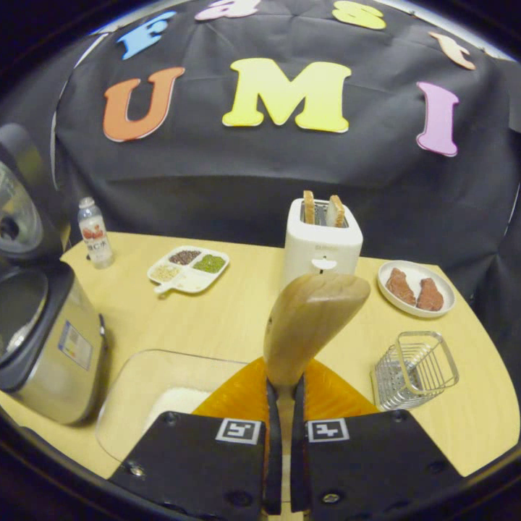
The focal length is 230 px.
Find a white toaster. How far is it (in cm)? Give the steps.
Location: (320, 247)
Edges: (285, 241), (360, 248)
Size in pixels = sqrt((360 - 285)**2 + (248 - 241)**2) = 75 px
True size ~ 11.9 cm
Depth = focal length * true size / size in pixels = 230 * 11.9 / 75 = 36.5 cm
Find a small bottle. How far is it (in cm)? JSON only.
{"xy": [92, 225], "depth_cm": 39.2}
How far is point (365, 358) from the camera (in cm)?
32.2
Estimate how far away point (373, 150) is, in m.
0.569
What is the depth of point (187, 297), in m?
0.421
